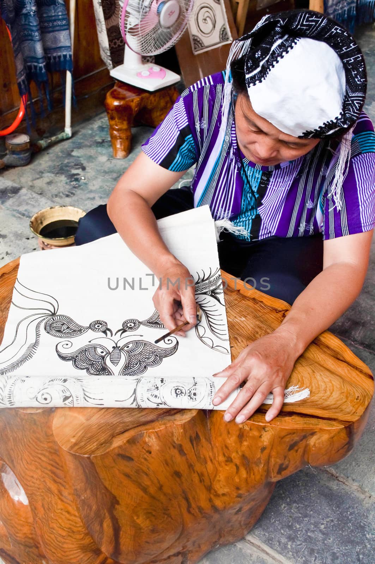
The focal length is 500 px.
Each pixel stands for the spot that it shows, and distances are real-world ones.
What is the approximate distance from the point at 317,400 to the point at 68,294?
638mm

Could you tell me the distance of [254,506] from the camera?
1.30m

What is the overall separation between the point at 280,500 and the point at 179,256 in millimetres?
824

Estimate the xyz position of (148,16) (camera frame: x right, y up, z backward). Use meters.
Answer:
(-0.19, 1.31, -2.46)

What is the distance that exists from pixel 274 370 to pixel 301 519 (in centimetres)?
70

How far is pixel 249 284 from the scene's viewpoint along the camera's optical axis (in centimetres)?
139

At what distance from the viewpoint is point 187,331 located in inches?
46.6

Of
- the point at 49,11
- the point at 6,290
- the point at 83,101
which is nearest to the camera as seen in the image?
the point at 6,290

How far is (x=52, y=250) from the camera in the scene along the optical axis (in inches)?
52.1

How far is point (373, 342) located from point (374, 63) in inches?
129

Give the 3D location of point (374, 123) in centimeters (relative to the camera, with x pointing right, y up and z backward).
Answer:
(127, 108, -339)

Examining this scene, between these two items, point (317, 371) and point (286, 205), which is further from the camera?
point (286, 205)

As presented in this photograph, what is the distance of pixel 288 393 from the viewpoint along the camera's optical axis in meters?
1.07

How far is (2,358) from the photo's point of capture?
1.08 metres

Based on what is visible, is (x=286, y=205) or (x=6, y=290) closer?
(x=6, y=290)

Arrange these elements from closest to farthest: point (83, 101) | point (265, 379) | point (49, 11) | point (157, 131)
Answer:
point (265, 379), point (157, 131), point (49, 11), point (83, 101)

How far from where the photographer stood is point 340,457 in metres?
1.08

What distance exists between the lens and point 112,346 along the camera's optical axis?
114 cm

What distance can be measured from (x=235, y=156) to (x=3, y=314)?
2.49ft

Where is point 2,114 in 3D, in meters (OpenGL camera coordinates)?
(-1.06, 0.96, -2.85)

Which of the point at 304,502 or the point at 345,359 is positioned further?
the point at 304,502

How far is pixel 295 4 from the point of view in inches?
173

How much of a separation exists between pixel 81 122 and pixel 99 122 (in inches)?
4.9
